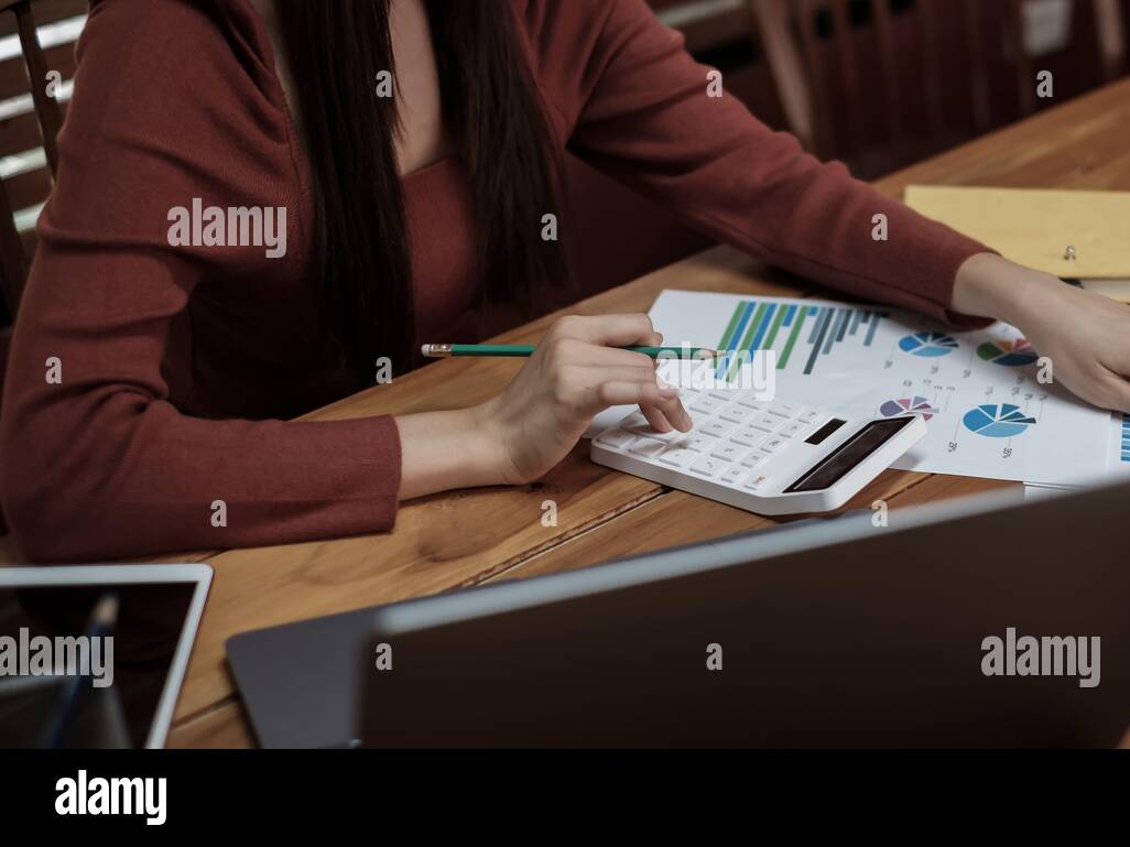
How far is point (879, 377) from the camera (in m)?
1.09
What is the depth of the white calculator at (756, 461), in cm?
96.2
